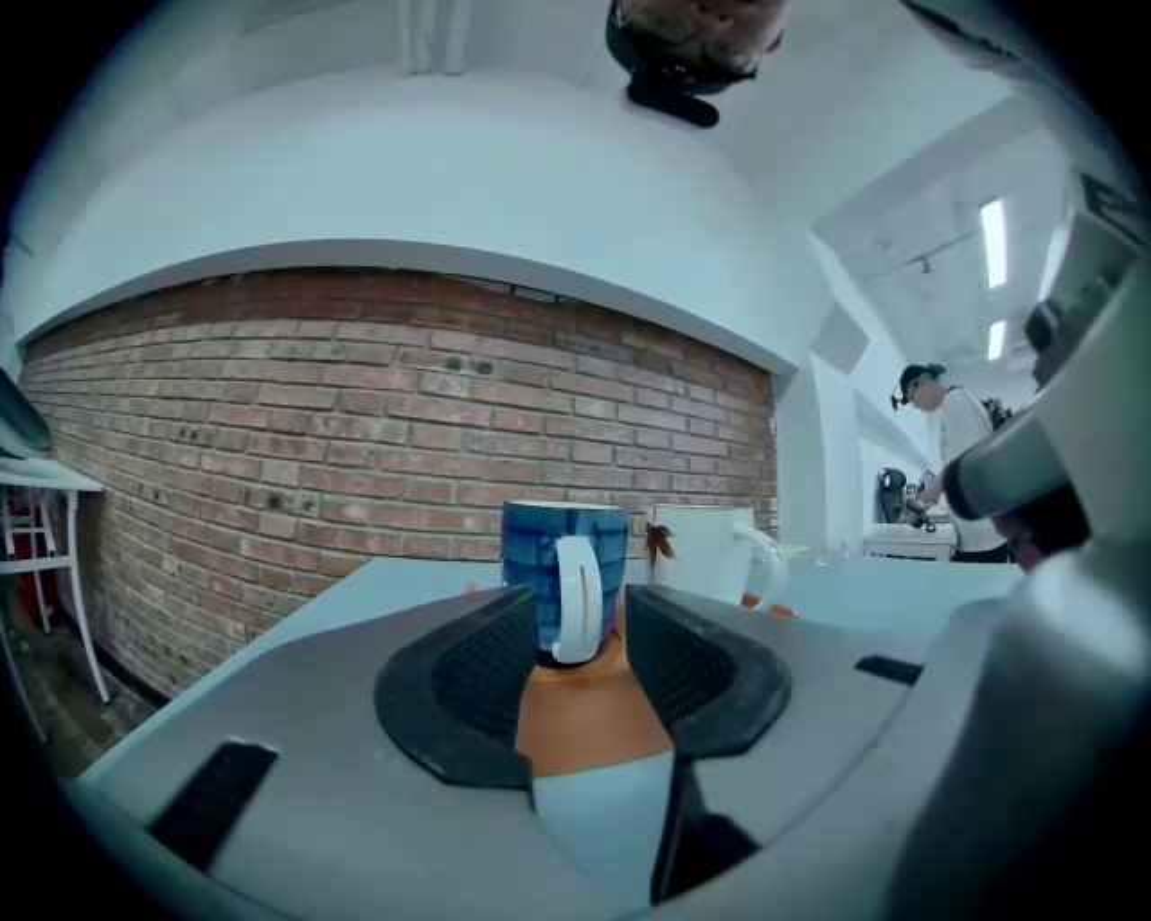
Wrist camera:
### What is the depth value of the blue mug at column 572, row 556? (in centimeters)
Maybe 11.7 centimetres.

